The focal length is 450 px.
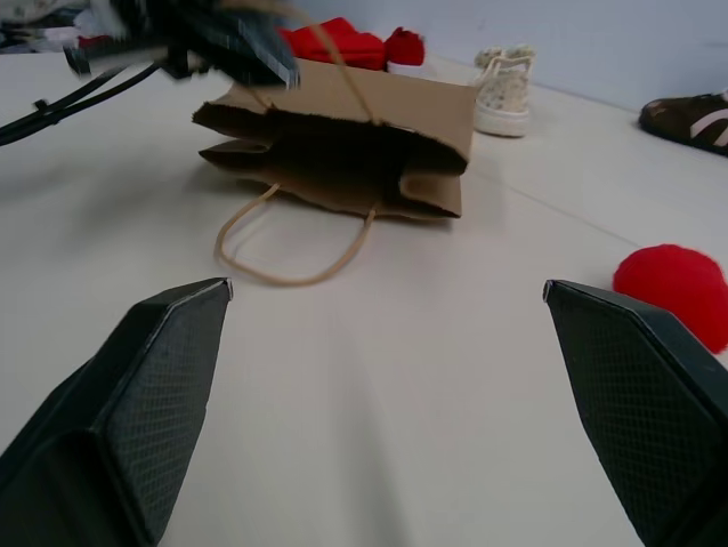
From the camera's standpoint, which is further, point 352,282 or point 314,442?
point 352,282

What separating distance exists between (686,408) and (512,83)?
1.631ft

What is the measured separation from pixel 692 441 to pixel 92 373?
0.079 meters

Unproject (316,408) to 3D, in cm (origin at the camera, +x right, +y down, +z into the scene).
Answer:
(-2.0, 5.7, 19.0)

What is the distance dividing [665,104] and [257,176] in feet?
1.705

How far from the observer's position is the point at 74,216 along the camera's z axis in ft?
0.940

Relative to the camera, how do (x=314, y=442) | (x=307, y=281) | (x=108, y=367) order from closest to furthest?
1. (x=108, y=367)
2. (x=314, y=442)
3. (x=307, y=281)

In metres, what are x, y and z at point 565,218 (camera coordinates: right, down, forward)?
(0.156, -0.042, 0.349)

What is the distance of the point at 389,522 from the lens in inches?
6.18

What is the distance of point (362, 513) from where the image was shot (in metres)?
0.159

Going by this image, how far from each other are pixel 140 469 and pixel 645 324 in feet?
0.252

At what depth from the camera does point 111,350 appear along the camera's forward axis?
2.48 inches

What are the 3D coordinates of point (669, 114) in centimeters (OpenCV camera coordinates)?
(36.6, -19.0, 53.9)

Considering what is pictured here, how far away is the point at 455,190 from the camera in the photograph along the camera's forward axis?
0.322 m

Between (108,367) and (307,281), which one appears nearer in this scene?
(108,367)

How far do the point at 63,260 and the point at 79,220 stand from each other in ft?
0.142

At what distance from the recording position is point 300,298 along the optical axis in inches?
9.60

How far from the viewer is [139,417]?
6.0 centimetres

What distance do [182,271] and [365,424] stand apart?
13.4 centimetres

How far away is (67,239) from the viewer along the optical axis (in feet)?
0.872

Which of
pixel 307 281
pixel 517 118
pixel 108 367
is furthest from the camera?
pixel 517 118

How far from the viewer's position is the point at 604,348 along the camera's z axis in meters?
0.079
